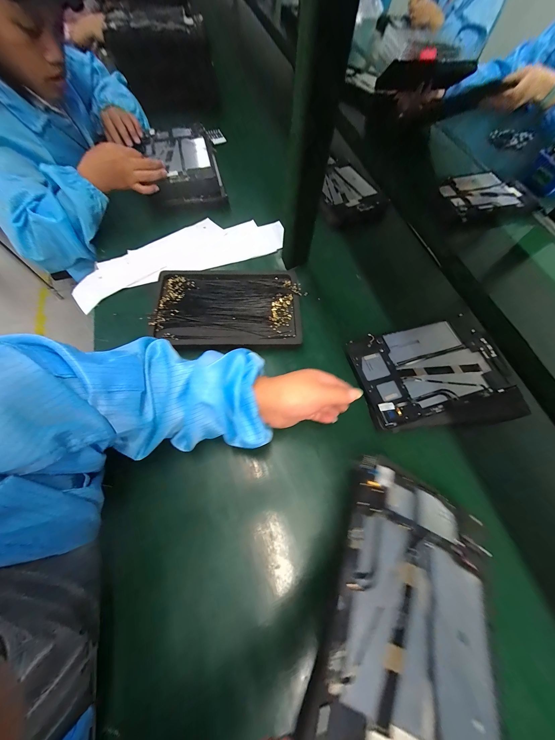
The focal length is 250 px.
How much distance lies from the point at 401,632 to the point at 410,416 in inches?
9.38

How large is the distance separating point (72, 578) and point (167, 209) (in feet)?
2.007

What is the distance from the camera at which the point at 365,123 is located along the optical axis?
2.760ft

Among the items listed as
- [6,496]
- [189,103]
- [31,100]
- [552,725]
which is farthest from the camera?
[189,103]

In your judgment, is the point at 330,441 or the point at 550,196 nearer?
the point at 330,441

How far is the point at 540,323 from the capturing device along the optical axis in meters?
0.705

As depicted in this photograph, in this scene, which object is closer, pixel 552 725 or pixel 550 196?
pixel 552 725

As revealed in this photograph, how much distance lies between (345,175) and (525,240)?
0.522m

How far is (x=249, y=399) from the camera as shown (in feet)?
0.824

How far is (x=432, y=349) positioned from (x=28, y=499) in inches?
20.21

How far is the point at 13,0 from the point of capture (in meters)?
0.343

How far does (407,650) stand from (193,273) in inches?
21.85

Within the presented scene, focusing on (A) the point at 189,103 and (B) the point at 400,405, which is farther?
(A) the point at 189,103

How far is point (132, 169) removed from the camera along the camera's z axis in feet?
1.512

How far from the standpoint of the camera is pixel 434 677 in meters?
0.203

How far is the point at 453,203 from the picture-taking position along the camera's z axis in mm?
585

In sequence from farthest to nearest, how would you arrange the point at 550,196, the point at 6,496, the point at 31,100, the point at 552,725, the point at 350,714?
the point at 550,196, the point at 31,100, the point at 552,725, the point at 350,714, the point at 6,496

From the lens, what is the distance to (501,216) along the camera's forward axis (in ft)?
2.015

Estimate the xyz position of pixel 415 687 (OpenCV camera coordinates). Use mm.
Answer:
(110, 253, 197)

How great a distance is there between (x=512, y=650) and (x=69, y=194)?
3.196 feet

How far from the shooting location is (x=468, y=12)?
954 mm

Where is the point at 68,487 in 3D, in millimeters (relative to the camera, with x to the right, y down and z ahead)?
(-170, 95, 201)

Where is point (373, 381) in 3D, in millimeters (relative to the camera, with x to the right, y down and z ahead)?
(151, 18, 390)
